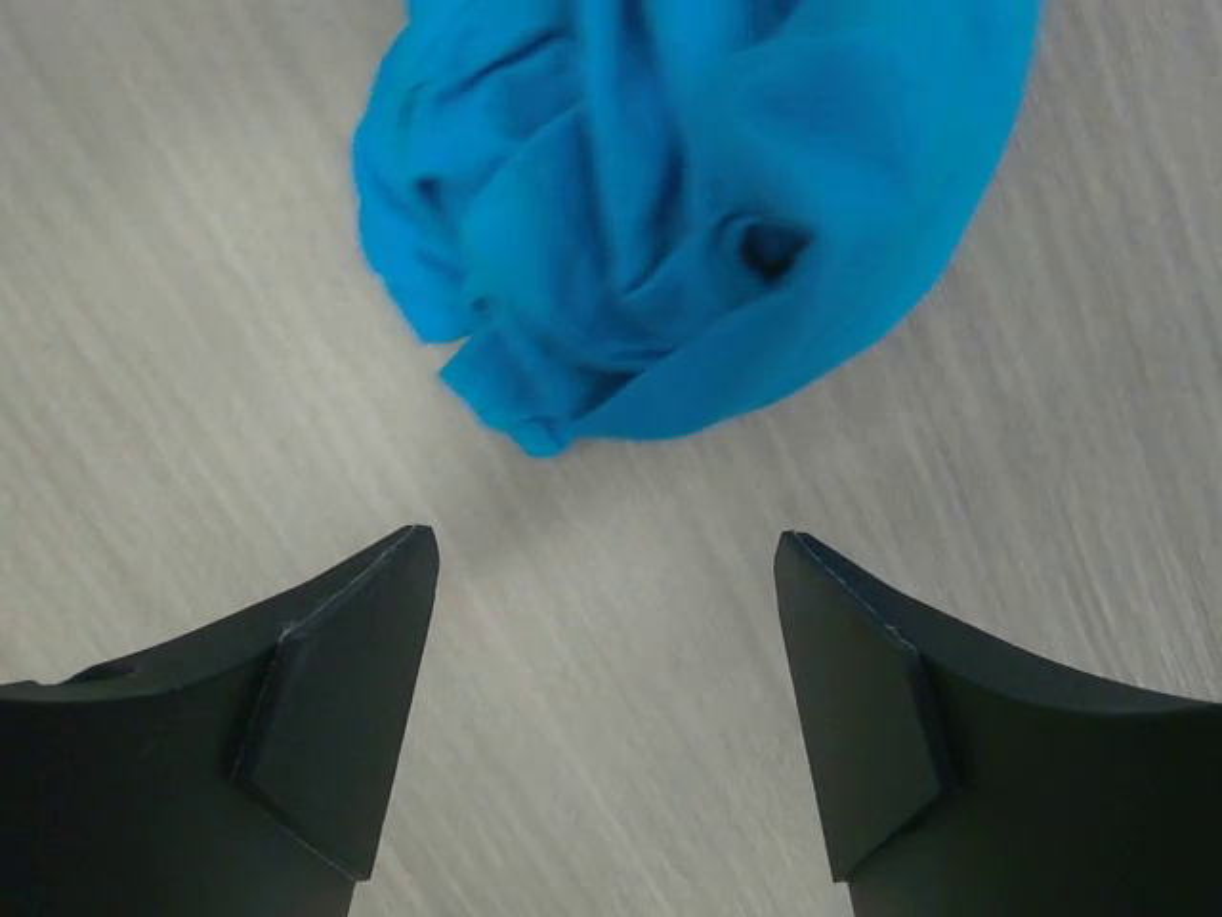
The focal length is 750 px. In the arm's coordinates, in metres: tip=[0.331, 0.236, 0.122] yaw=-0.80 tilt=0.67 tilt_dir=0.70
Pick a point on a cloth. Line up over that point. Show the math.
Cloth: pixel (663, 205)
Where the gripper would land: (588, 446)
Error right in the picture ≈ 0.014 m
Error up in the picture ≈ 0.067 m
Picture right, in the arm's axes = (cos(yaw), sin(yaw)) = (cos(-0.80), sin(-0.80)) = (0.697, -0.717)
Picture up, in the arm's axes = (-sin(yaw), cos(yaw)) = (0.717, 0.697)
Move = error right × picture right + error up × picture up = 0.014 × (0.697, -0.717) + 0.067 × (0.717, 0.697) = (0.058, 0.037) m
New position = tip + move = (0.331, 0.236) + (0.058, 0.037) = (0.389, 0.273) m
Length of the move = √(0.058² + 0.037²) = 0.069 m
Lined up already (within 0.02 m)? 0.069 ≥ 0.02, so no
